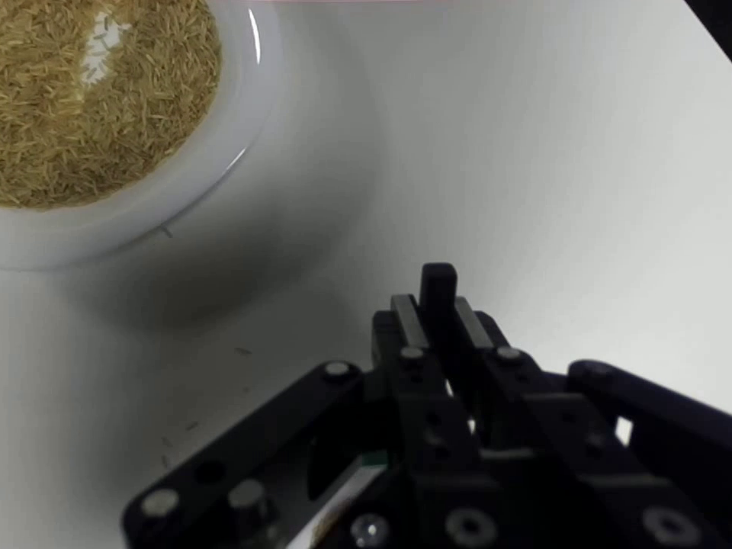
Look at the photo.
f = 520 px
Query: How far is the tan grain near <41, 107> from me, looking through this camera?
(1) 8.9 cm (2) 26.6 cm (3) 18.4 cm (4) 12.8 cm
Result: (2)
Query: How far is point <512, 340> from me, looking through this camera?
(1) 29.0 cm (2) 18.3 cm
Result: (1)
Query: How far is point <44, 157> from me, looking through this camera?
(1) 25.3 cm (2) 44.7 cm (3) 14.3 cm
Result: (1)
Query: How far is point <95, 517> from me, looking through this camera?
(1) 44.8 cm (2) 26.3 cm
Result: (2)
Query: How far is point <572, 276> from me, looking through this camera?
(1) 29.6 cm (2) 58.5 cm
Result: (1)
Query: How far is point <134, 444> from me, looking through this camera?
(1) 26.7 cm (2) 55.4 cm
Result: (1)
